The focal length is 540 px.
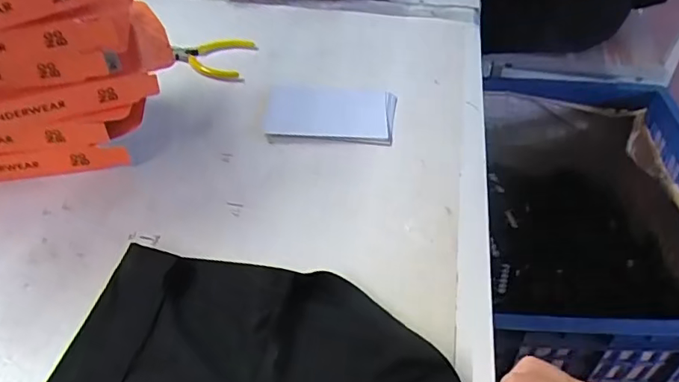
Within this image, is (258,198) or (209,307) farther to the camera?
(258,198)

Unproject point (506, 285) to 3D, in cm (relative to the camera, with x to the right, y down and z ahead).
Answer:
(32.0, 18.0, 103.4)

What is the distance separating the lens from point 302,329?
1.106 ft

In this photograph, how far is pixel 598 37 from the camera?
124.0cm

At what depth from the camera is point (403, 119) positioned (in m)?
0.521

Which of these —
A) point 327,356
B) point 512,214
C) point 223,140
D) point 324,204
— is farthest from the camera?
point 512,214

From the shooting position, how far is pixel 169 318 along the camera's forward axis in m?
0.343

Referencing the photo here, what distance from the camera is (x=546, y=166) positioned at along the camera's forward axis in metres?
1.241

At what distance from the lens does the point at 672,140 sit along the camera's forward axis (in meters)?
1.132

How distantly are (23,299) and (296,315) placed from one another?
0.598 feet

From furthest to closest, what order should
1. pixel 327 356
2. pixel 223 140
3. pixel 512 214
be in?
pixel 512 214 > pixel 223 140 > pixel 327 356

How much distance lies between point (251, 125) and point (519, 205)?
2.935ft

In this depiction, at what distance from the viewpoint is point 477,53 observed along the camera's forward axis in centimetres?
60.5

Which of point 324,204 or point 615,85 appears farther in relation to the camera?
point 615,85

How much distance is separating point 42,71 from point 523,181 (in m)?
1.067

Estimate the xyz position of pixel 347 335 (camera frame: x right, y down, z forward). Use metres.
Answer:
(0.005, 0.089, 0.334)

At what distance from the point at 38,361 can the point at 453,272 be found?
270 mm

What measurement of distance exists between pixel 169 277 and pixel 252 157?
14.4cm

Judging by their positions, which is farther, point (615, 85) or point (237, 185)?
point (615, 85)

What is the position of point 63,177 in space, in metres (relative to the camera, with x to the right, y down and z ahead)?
(-0.226, -0.011, 0.446)

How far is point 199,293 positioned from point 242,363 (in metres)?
0.061

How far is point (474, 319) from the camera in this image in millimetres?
352

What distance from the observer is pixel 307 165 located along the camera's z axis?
0.461 m
